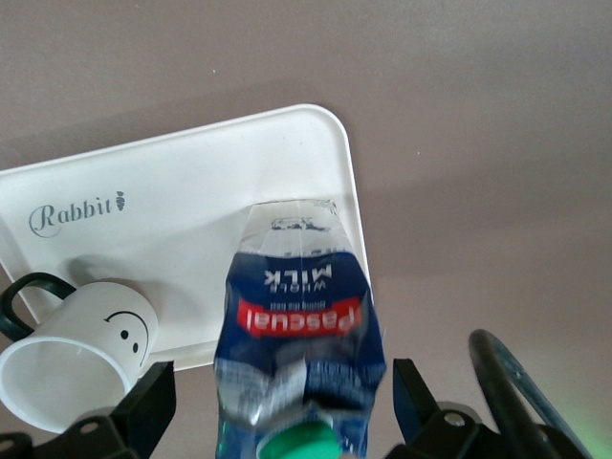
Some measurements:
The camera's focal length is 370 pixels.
the point at [465, 33] depth from viewpoint: 0.275m
depth reading for the point at [553, 126]: 0.306m
line length the point at [278, 298] to the point at [593, 88]: 0.312m
line length the point at [30, 142] to the point at [386, 382]: 0.405m
